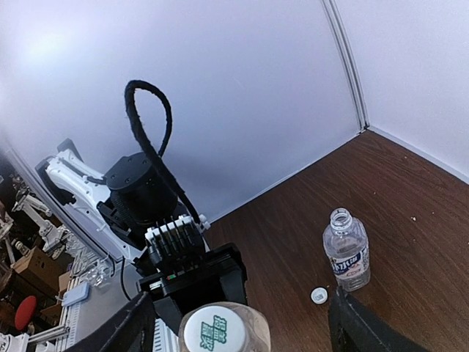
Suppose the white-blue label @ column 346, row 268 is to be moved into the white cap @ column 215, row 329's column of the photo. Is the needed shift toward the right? no
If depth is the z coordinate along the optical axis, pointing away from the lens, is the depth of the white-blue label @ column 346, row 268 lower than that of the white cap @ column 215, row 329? no
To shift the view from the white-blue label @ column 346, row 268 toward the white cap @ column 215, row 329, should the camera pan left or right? left
